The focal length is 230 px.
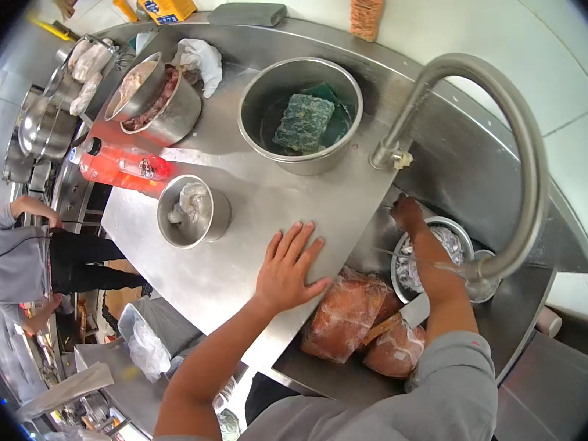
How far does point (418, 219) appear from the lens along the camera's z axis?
466 mm

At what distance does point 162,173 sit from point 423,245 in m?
0.56

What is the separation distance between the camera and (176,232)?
1.275 ft

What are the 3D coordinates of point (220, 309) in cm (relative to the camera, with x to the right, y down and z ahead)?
(-14.9, 17.8, 41.3)

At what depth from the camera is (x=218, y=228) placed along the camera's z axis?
42.0 centimetres

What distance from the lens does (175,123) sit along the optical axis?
38.5 cm

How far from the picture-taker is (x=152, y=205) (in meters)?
0.45

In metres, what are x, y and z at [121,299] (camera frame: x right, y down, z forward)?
(-1.429, 0.640, 1.368)

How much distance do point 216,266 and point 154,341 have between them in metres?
0.81

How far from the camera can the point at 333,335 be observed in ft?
1.55

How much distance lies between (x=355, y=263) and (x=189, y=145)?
0.57 meters

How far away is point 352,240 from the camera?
38.2 centimetres

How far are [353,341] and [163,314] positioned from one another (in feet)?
3.13

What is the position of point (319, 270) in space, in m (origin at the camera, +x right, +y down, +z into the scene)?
(0.044, 0.086, 0.384)

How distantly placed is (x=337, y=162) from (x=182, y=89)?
0.35 metres

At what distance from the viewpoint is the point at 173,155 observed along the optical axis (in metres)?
0.45

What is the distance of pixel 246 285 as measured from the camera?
40.7 centimetres

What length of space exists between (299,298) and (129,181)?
0.43 m
